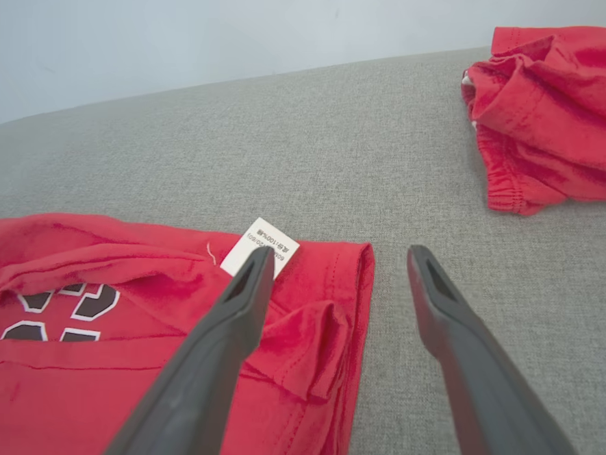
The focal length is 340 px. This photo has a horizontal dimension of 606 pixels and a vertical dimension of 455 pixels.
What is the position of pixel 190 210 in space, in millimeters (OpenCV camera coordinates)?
(-76, -12, 242)

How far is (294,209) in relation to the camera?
0.704ft

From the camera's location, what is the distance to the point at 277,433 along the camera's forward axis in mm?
136

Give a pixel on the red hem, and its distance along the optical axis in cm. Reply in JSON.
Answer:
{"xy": [351, 297], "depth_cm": 15.6}

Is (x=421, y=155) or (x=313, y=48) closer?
(x=421, y=155)

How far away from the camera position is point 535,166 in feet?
0.508

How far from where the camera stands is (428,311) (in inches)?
3.21

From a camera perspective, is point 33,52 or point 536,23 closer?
point 536,23

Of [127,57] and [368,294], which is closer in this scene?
[368,294]

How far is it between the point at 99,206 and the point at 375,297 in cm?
22.7

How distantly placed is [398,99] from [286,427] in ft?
0.789

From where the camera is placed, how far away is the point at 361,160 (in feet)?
0.740

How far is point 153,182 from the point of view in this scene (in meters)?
0.278

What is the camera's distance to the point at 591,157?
0.451ft

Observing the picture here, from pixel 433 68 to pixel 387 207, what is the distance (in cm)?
18.1

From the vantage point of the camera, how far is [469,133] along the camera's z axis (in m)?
0.215

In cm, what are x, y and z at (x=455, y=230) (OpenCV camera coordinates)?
(8.2, 0.2, 17.2)

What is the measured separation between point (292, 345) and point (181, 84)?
58.4cm
